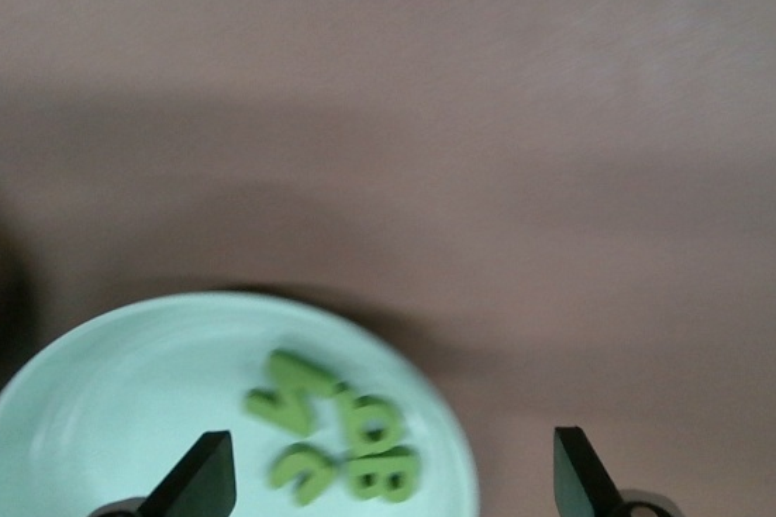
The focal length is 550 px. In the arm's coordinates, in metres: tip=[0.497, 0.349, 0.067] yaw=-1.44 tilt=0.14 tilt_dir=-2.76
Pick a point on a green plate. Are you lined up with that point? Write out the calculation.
Green plate: at (88, 427)
Spot straight below the gripper: (397, 362)
Error right in the image: about -0.130 m
Error up in the image: about -0.031 m
Image right, in the arm's axes = (cos(yaw), sin(yaw)) = (cos(-1.44), sin(-1.44)) = (0.130, -0.991)
Image up, in the arm's axes = (-sin(yaw), cos(yaw)) = (0.991, 0.130)
Move = error right * image right + error up * image up = -0.130 * (0.130, -0.991) + (-0.031) * (0.991, 0.130) = (-0.048, 0.125) m
Target = tip + move = (0.497, 0.349) + (-0.048, 0.125) = (0.449, 0.474) m
Length of the move = sqrt((-0.048)^2 + 0.125^2) = 0.134 m
Lined up (within 0.02 m)? 0.134 >= 0.02, so no
